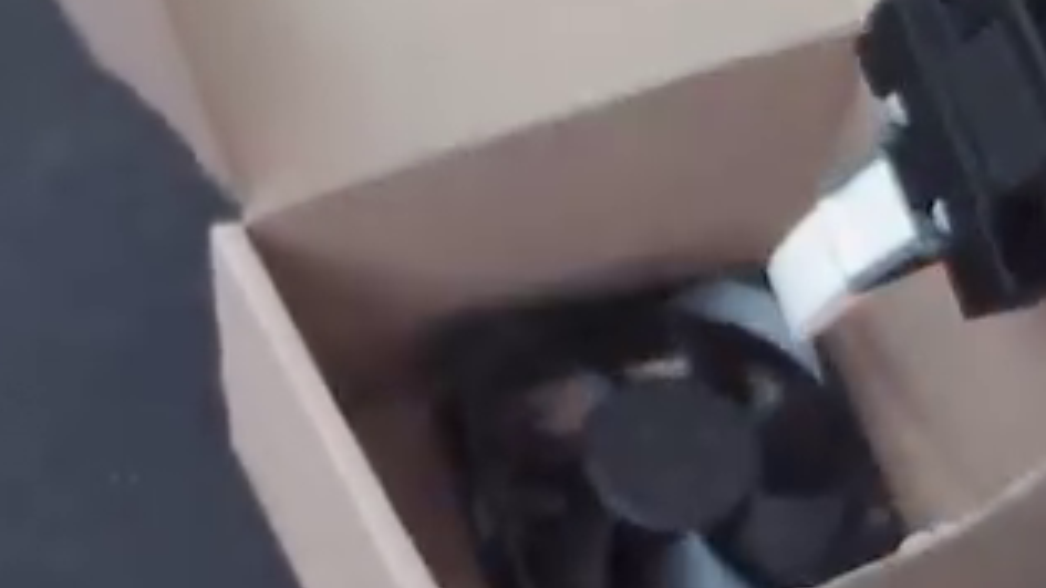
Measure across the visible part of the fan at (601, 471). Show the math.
Real span ≈ 9.3 cm
Edge pixels: (469, 520), (837, 387)
Span in pixels = √((837 − 469)² + (520 − 387)²) = 391 px
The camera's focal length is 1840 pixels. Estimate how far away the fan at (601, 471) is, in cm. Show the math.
Depth = focal length × real span ÷ span in pixels = 1840 × 9.3 ÷ 391 = 43.8 cm
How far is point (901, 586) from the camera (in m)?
0.370
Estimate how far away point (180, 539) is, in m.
0.442
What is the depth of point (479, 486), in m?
0.431
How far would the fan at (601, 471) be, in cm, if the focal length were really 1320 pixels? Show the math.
Depth = focal length × real span ÷ span in pixels = 1320 × 9.3 ÷ 391 = 31.4 cm
